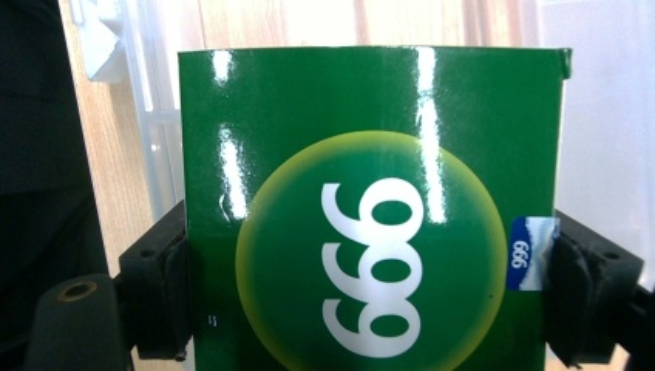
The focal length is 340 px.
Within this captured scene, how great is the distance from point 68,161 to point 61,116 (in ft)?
0.094

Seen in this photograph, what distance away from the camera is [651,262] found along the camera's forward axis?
0.804 ft

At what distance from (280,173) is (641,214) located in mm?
296

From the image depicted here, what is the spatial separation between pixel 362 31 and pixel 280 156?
6.60 inches

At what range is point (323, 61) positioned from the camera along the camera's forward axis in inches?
2.57

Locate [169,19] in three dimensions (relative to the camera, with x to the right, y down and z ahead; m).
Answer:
(-0.090, -0.094, 0.190)

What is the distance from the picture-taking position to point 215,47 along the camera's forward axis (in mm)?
195

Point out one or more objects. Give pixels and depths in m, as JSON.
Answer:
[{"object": "glossy green carton", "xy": [371, 201], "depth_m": 0.069}]

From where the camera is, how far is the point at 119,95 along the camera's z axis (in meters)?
0.188

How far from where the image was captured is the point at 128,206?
19.2 cm

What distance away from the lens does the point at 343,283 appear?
7.1 cm

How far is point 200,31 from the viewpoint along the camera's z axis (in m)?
0.193

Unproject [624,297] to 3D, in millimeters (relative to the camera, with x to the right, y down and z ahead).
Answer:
(58, 22, 65)

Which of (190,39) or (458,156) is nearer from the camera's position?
(458,156)

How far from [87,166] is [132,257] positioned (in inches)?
8.05

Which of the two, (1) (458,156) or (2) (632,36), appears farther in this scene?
(2) (632,36)

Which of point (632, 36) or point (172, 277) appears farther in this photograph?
point (632, 36)

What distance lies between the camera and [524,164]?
0.227ft
